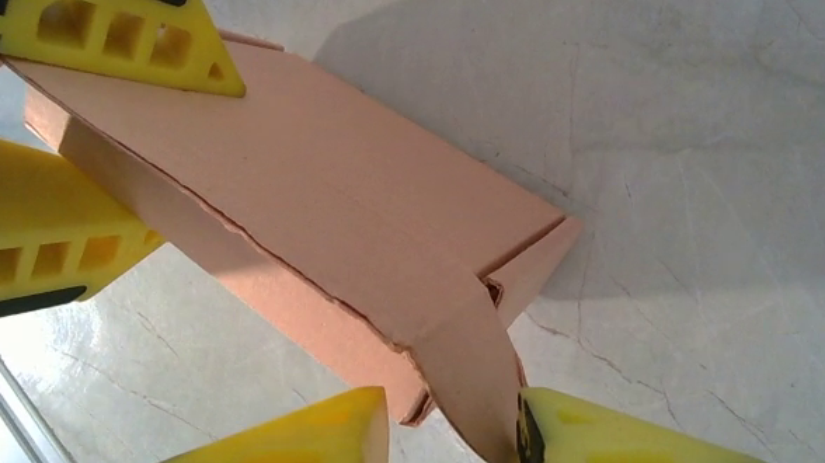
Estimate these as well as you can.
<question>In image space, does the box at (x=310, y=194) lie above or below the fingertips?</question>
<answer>above</answer>
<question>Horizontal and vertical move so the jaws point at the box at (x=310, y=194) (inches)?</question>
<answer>1 to the left and 1 up</answer>
